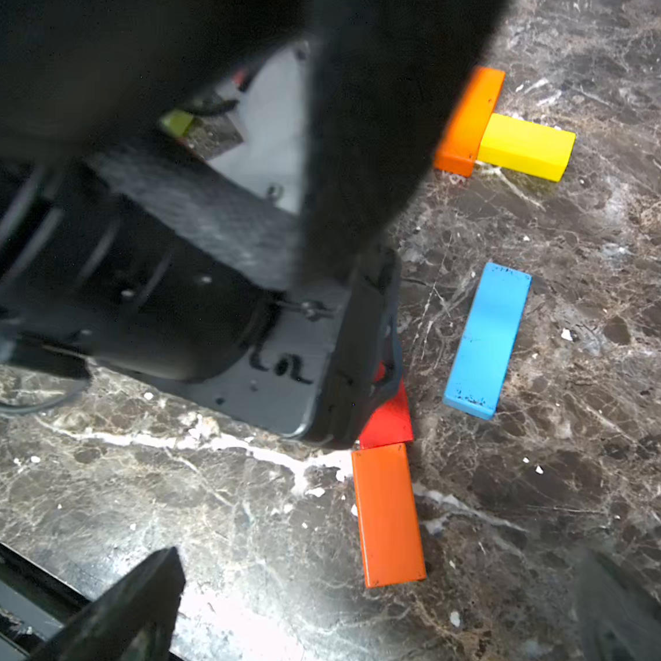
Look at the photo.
The span of the yellow block seen at [524, 146] along its longest direction is 6.0 cm.
By my estimate, the orange block seen at [458, 149] is 27.6 cm from the camera.
By my estimate, the yellow block seen at [524, 146] is 27.2 cm from the camera.
A string stretched from the orange block seen at [458, 149] to the yellow block seen at [524, 146] would measure 4.6 cm.
